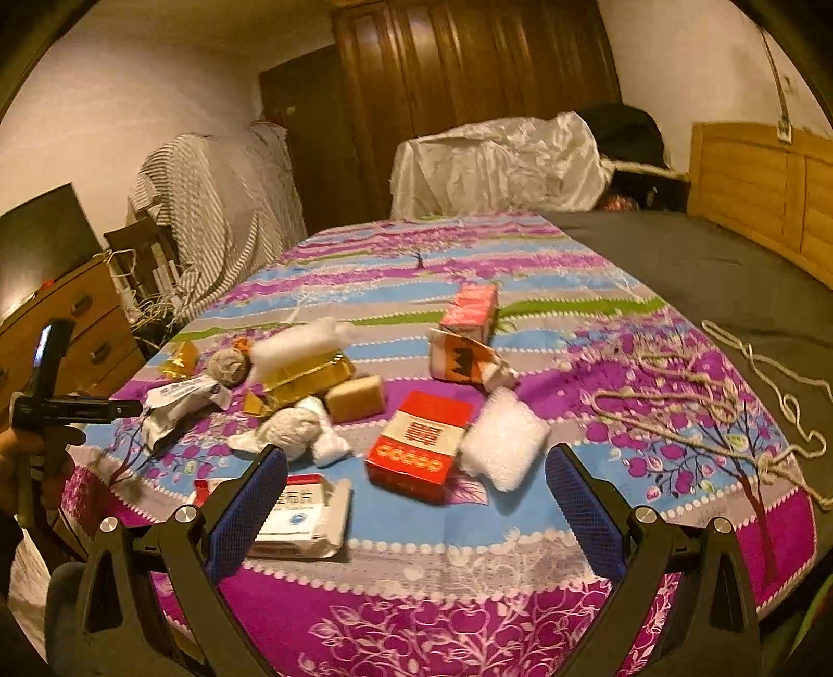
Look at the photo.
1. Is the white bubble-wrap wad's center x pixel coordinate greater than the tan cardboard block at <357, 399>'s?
yes
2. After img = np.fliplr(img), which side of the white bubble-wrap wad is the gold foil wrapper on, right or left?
right
